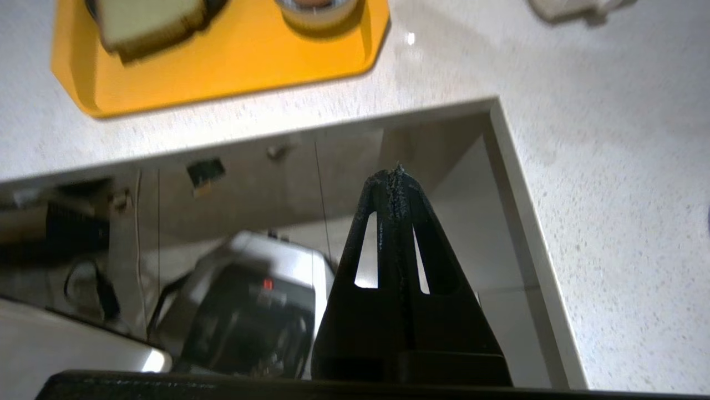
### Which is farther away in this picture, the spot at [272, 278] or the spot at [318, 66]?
The spot at [272, 278].

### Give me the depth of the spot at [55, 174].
~17.3 inches.

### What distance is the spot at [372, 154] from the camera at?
~52.1 inches.

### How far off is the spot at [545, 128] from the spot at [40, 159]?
~24.2 inches.

